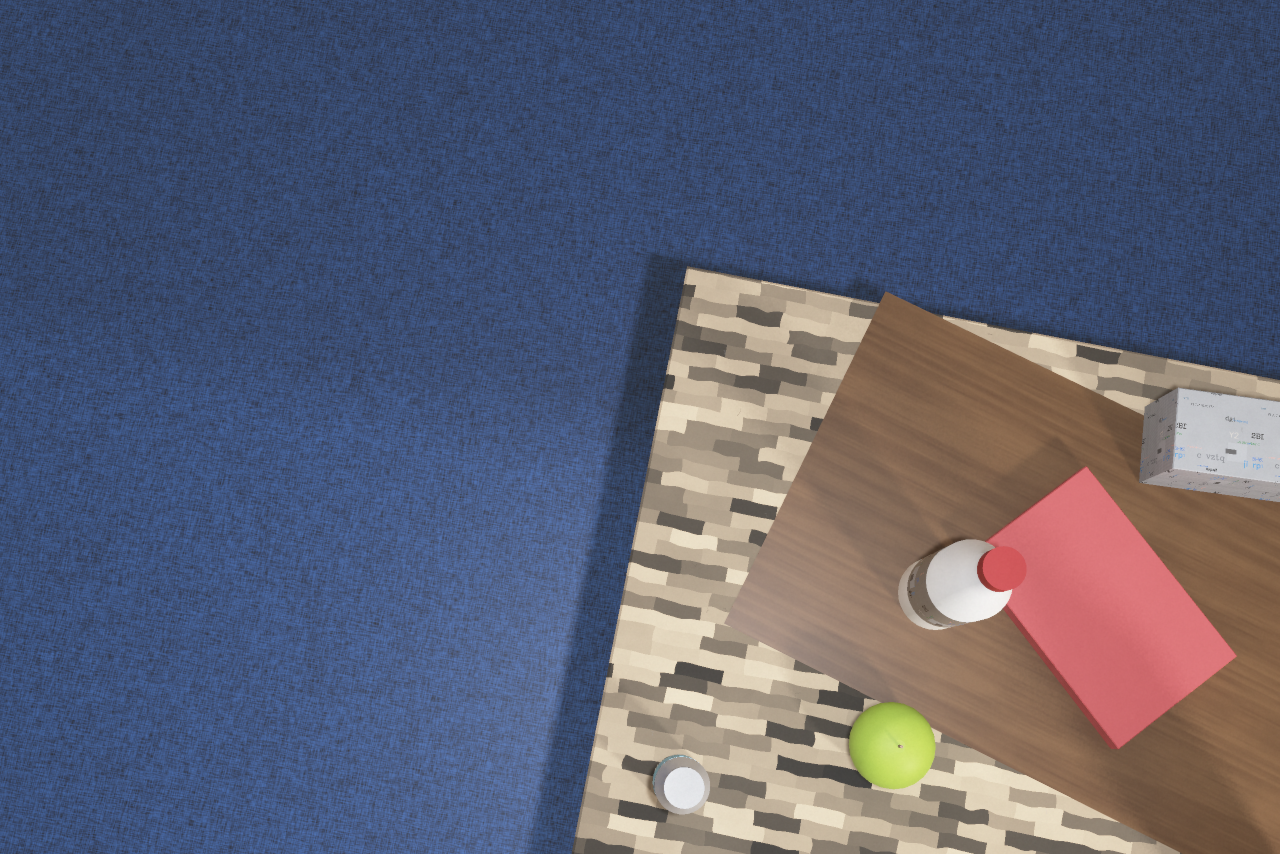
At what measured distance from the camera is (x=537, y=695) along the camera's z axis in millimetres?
1858

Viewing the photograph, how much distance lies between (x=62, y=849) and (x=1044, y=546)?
1.259 metres

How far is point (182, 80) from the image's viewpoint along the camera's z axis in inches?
78.73

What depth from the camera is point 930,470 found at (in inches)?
49.66

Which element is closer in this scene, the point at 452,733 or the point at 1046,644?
the point at 1046,644

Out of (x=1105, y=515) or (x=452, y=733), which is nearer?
(x=1105, y=515)

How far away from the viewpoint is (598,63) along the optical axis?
2.013 meters

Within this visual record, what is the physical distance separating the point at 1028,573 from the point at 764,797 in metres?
0.283

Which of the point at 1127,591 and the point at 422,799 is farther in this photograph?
the point at 422,799

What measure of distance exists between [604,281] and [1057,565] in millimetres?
881

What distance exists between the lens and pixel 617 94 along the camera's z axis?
2.005m

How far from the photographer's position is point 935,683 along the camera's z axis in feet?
4.032

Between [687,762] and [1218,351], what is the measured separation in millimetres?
1144

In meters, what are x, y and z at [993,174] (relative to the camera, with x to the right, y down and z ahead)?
(0.471, -0.336, 1.992)

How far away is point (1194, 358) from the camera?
1949 mm

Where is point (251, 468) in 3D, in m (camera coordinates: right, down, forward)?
(-0.495, 0.053, 1.905)

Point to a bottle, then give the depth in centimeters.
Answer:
[681,784], 110.8 centimeters

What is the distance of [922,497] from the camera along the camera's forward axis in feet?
4.124
